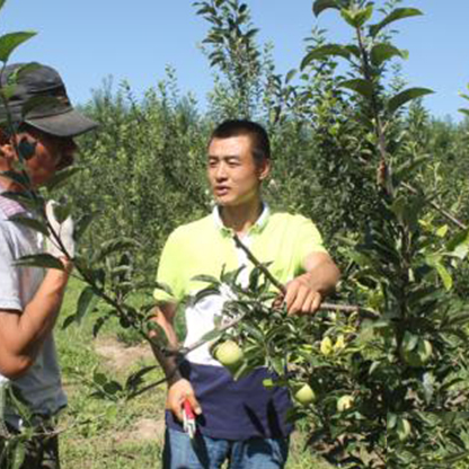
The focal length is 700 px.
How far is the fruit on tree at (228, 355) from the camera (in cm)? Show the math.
Edge pixels: (217, 343), (241, 365)
True size: about 5.9 cm
Size in pixels = sqrt((241 - 217)^2 + (365 - 343)^2) = 33 px
Distance from the camera = focal length * true size / size in pixels = 700 * 5.9 / 33 = 125.2 cm
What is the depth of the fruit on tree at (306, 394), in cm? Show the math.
Edge pixels: (296, 401), (312, 388)
True size: about 3.9 cm
Size in pixels = sqrt((312 - 296)^2 + (401 - 388)^2) = 21 px
Distance from the camera = focal length * true size / size in pixels = 700 * 3.9 / 21 = 130.0 cm
